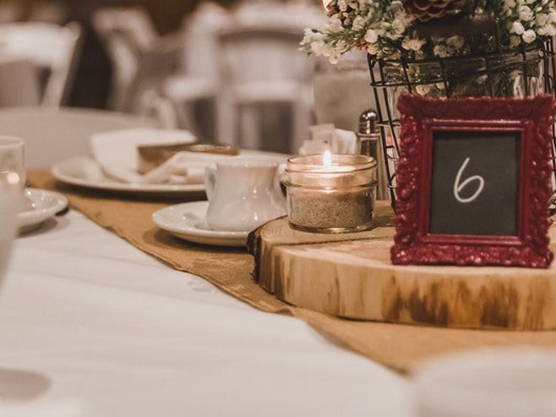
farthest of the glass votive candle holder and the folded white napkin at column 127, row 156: the folded white napkin
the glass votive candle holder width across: 7 cm
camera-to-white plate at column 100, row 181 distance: 176 cm
